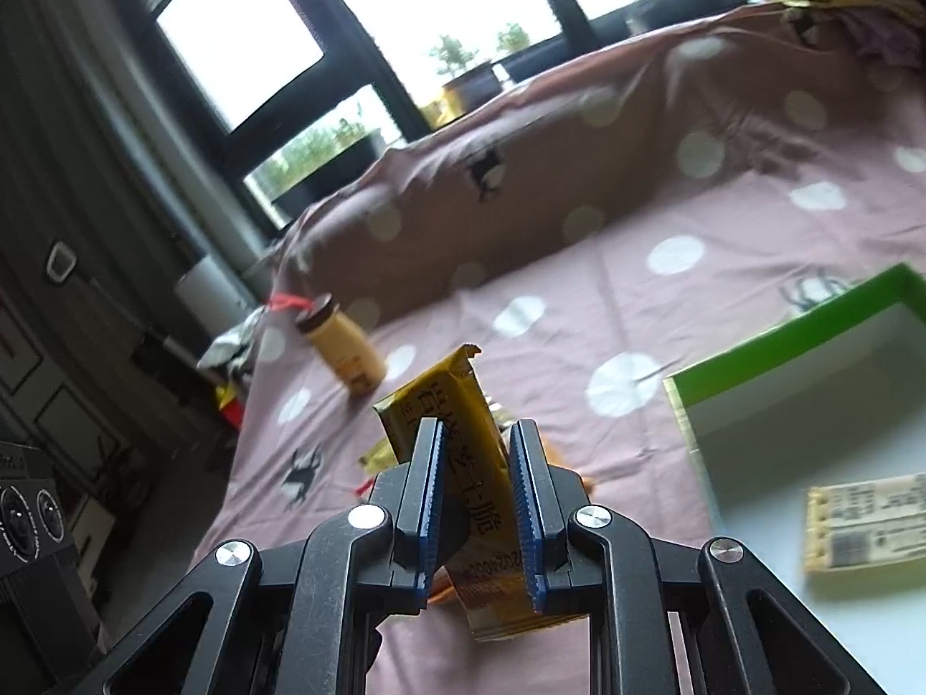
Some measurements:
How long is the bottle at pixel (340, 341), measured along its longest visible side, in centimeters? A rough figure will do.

I'd guess 14 centimeters.

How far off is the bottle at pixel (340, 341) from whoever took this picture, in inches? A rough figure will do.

Roughly 22 inches.

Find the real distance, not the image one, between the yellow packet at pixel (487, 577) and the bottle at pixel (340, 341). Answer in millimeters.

Roughly 488 millimeters in a straight line.

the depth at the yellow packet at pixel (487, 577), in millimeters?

121 millimeters from the camera.

